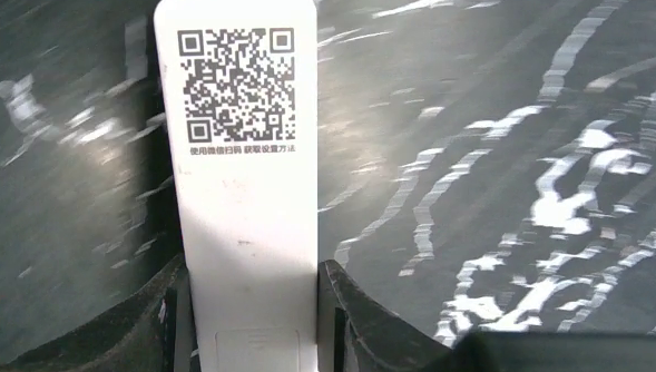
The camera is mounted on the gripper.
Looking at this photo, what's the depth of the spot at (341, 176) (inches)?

Looks like 6.5 in.

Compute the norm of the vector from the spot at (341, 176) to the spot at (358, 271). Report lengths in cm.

3.7 cm or so.

